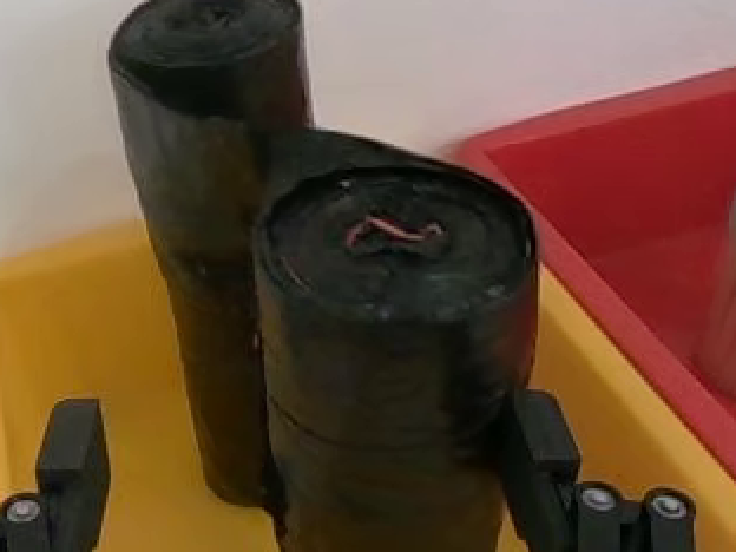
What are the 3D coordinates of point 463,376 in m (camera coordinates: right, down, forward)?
(0.015, 0.016, 0.152)

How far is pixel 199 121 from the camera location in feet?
0.705

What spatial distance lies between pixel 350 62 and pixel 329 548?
0.647ft

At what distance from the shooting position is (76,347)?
332 millimetres

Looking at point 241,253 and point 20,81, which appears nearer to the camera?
point 241,253

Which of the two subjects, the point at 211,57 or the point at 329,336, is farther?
the point at 211,57

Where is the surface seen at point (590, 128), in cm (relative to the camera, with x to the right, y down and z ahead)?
(8.5, -5.6, 37.1)

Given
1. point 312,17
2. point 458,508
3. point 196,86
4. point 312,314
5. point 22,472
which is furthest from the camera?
point 312,17

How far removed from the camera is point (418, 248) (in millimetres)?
156

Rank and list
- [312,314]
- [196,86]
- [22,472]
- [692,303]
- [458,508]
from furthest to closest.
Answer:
[692,303] > [22,472] > [196,86] > [458,508] > [312,314]

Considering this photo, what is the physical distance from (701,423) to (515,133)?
0.152m

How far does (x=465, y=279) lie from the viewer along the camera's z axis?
0.150 meters

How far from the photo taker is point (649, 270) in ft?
1.347

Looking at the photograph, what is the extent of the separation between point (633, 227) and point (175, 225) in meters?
0.243

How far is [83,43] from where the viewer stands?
0.285m

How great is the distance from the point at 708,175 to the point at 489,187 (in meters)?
0.272

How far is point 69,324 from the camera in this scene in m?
0.327

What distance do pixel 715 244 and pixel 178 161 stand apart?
0.932ft

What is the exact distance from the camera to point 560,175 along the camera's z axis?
14.97 inches

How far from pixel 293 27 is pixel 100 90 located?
96 millimetres

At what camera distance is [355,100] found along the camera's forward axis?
1.118 feet

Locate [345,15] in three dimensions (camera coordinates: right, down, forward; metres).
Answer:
(-0.008, -0.087, 0.317)
